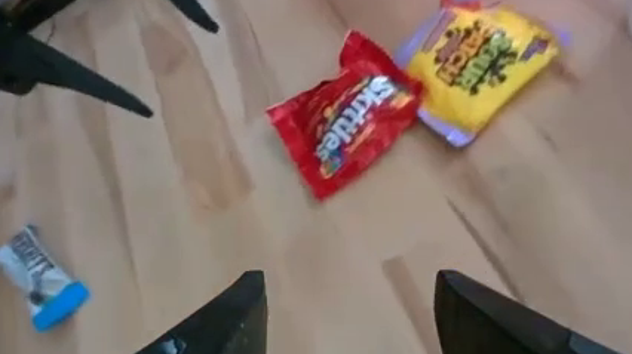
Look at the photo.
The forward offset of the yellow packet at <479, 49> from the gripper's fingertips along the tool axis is 7 in.
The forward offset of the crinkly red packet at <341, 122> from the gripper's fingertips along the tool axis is 7 in.
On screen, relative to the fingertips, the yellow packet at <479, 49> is higher.
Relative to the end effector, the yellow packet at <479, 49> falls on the right.
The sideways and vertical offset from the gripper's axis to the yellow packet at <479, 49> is 3 in right and 2 in up.
